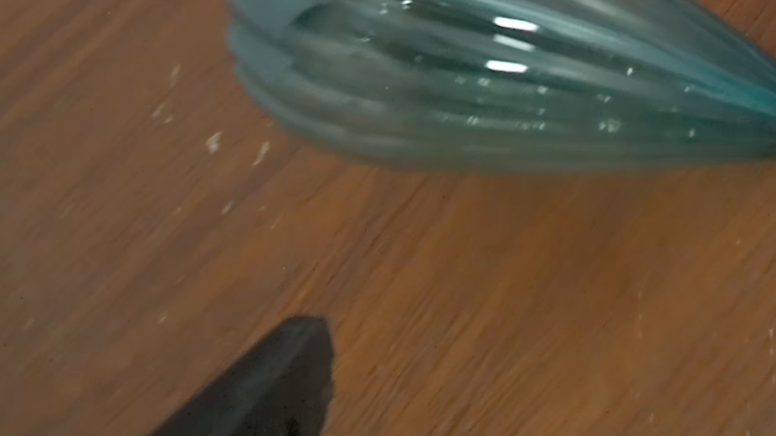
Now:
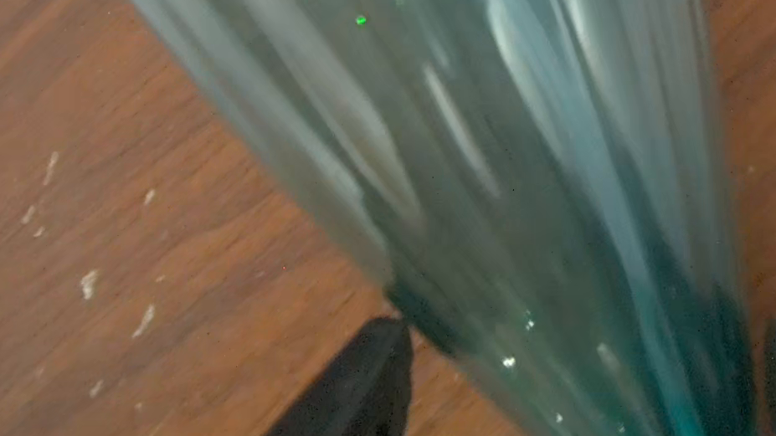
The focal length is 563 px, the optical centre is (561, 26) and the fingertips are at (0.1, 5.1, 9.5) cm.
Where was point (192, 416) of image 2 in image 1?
[305, 202]
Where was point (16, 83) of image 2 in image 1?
[140, 28]
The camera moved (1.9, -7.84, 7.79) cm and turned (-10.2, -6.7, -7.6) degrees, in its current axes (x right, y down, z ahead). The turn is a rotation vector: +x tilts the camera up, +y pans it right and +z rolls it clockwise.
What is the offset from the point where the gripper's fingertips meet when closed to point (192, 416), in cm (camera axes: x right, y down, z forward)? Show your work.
Same point in image 1: (305, 202)
Lens distortion: small
Corrected for the turn = (305, 202) rotated by (10.2, 6.7, 7.6) degrees = (375, 64)
Shift in y = 64 − 416 = -352 px
Pixels from centre = 64 − 26 = 38 px
Depth = (focal length × move down − pixels from centre × move ahead) / shift = (563 × (-7.84) − 38 × 7.79) / (-352) = (-4413.92 − 296.02) / (-352) = -4709.94 / (-352) = 13.4 cm
Right of the camera ≈ -8.9 cm
Down from the camera ≈ 8.7 cm
Offset = (right, down, depth) − fingertips = (-8.9, 8.7, 13.4) − (0.1, 5.1, 9.5) = (-9.0, 3.6, 3.9) cm
Between the fingers? no
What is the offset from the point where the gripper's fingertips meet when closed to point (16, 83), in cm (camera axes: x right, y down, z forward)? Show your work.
Same point in image 1: (140, 28)
Lens distortion: small
Corrected for the turn = (140, 28) rotated by (10.2, 6.7, 7.6) degrees = (236, -118)
Shift in x = 236 − 16 = 220 px
Pixels from centre = 236 − 561 = -325 px
Depth = (focal length × move right − pixels from centre × move ahead) / shift = (563 × 1.9 − (-325) × 7.79) / 220 = (1069.7 − (-2531.75)) / 220 = 3601.45 / 220 = 16.4 cm
Right of the camera ≈ -16.0 cm
Down from the camera ≈ 1.5 cm
Offset = (right, down, depth) − fingertips = (-16.0, 1.5, 16.4) − (0.1, 5.1, 9.5) = (-16.1, -3.6, 6.9) cm
Between the fingers? no
